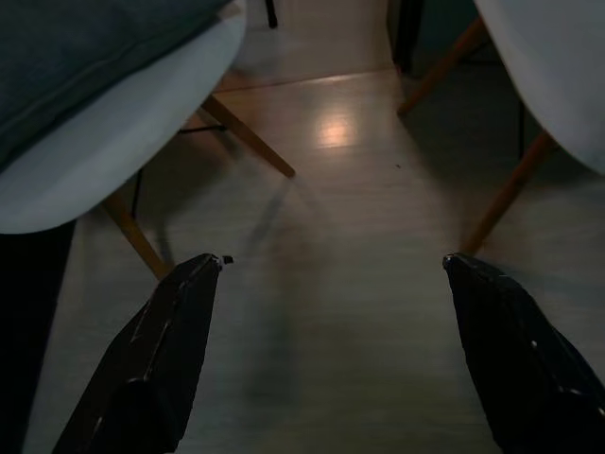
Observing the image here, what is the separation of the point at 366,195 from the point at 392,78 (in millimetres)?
321

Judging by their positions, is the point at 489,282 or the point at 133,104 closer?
the point at 489,282

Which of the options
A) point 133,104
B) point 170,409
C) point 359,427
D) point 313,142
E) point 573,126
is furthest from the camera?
point 313,142

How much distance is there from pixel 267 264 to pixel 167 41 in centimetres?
50.1

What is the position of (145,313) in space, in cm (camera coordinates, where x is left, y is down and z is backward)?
(3.2, 1.7, -7.8)

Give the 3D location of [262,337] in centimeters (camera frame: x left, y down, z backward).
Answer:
(8.9, 22.9, -80.4)

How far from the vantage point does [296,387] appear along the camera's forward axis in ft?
2.580

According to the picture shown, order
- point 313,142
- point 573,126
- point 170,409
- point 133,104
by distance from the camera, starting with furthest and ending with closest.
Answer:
point 313,142
point 133,104
point 573,126
point 170,409

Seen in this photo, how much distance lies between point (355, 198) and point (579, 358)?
2.591ft

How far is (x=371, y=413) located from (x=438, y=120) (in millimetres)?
656

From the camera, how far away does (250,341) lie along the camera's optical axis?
2.637 feet

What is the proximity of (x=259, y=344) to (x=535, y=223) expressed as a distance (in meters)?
0.634

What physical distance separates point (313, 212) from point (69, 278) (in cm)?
57.4

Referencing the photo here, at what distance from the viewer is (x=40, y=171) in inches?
17.28

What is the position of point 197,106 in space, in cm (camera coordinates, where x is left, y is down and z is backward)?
(12.7, -14.3, -45.4)

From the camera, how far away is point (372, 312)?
0.792m

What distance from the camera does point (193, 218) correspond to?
2.890 ft

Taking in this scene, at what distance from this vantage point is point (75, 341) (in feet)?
2.710

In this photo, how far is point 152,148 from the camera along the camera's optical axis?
43.8 cm

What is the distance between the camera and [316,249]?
0.831 m

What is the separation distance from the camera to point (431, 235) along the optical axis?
81.3cm

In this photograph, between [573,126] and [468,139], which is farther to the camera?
[468,139]

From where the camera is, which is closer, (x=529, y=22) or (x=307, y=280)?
(x=529, y=22)
